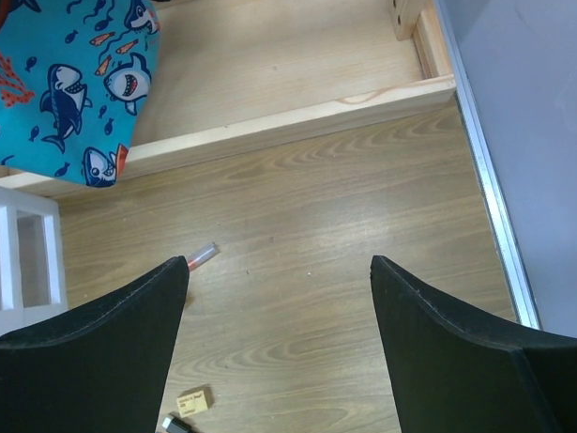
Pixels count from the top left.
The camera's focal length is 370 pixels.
Prompt: At what distance from the camera does the surface at column 53, row 102 appear? Round it. Write numbers in words.
Response: thirty-three centimetres

Prompt: Depth estimate for the surface at column 229, row 208, please. Round it. Write numbers in words.
Response: forty-four centimetres

Prompt: how far apart the surface at column 159, row 203 and the surface at column 229, row 208
Round it. Write numbers in words.
Response: nine centimetres

Prompt: Which object, the surface at column 81, row 159 or the surface at column 291, row 76, has more distance to the camera?
Response: the surface at column 291, row 76

Prompt: i need the depth for the surface at column 159, row 203
Round it. Write numbers in words.
Response: forty-six centimetres

Prompt: How far away from the viewer does the surface at column 452, row 20 sit? Round it. Write numbers in words.
Response: forty-eight centimetres

Prompt: How far away does the surface at column 298, row 146 sit from the point where this was shot? Round it. Write numbers in words.
Response: forty-five centimetres

